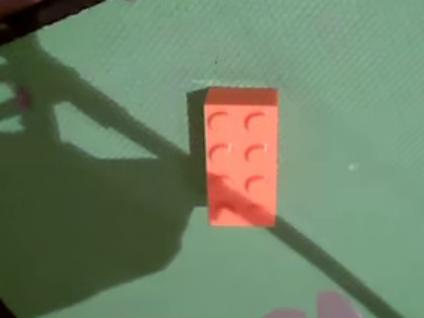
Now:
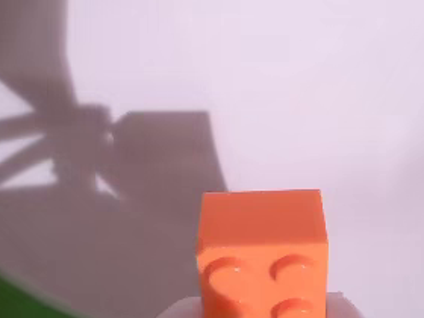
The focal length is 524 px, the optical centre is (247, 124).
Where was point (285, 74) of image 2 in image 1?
out of view
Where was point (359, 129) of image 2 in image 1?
out of view
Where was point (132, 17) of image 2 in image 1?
out of view
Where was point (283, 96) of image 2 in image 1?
out of view
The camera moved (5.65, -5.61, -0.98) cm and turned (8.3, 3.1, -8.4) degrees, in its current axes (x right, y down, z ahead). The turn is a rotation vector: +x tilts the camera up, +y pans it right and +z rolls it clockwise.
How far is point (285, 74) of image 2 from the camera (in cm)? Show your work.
Same point in image 1: out of view, so can't triangulate
Depth by eye ≈ 12.7 cm
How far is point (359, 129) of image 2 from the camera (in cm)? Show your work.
Same point in image 1: out of view, so can't triangulate
Depth by eye ≈ 12.6 cm
